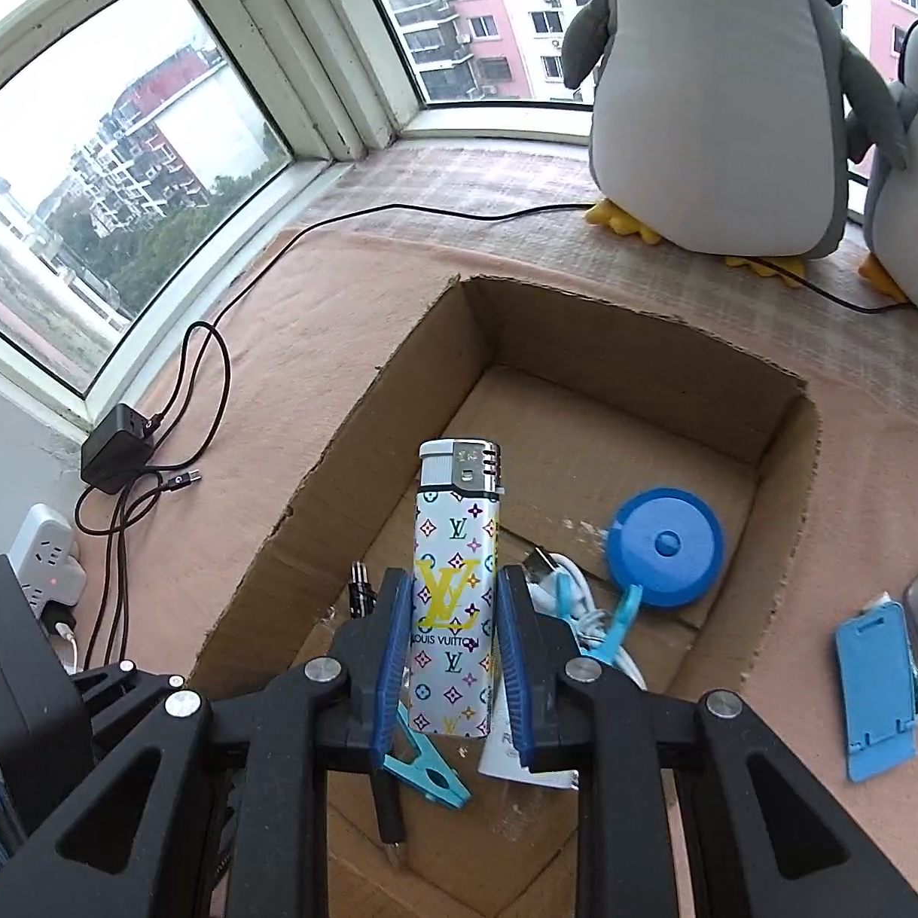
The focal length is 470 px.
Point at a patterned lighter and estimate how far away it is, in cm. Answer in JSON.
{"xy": [451, 664], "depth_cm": 10.7}
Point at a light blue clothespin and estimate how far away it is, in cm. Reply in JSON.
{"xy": [426, 773], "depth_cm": 15.6}
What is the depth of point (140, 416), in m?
0.333
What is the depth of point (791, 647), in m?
0.151
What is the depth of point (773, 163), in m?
0.166
